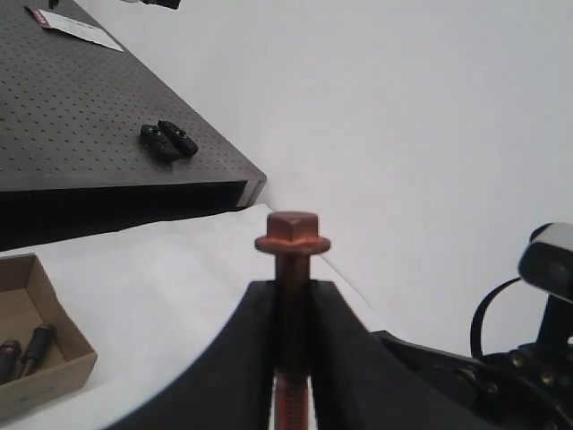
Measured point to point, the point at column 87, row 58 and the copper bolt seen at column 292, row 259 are 106.2 cm apart.
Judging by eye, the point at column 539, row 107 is 64.9 cm from the camera.
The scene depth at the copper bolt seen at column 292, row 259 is 10.8 cm.
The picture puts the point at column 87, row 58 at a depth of 101.0 cm.
